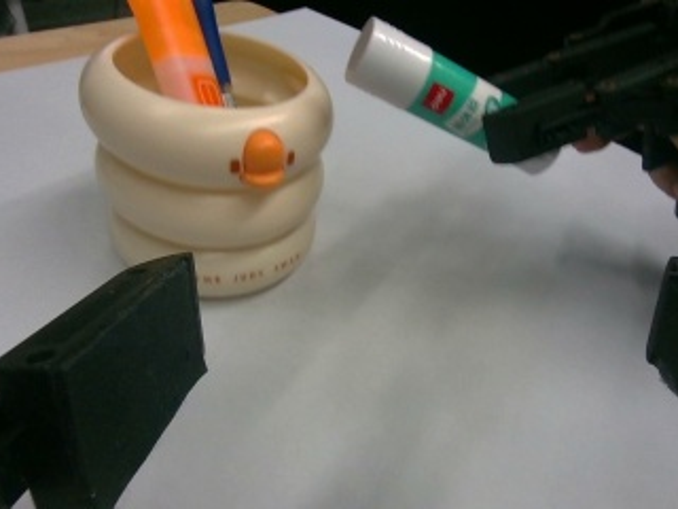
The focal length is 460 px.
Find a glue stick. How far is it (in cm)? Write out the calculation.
Pixel: (407, 75)
Edges: (354, 46), (487, 112)
Span in the image = sqrt((487 - 354)^2 + (112 - 46)^2) = 148 px
Actual span: about 5.8 cm
Distance = focal length * actual span / span in the image = 460 * 5.8 / 148 = 18.0 cm
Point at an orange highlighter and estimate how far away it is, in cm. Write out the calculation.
Pixel: (168, 22)
Edges: (150, 61), (204, 43)
Span in the image = sqrt((204 - 150)^2 + (61 - 43)^2) = 57 px
Actual span: about 2.5 cm
Distance = focal length * actual span / span in the image = 460 * 2.5 / 57 = 20.2 cm
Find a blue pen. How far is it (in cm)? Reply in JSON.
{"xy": [210, 28], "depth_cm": 20.8}
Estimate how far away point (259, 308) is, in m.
0.23
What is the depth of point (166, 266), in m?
0.07
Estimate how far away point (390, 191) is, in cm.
33.4
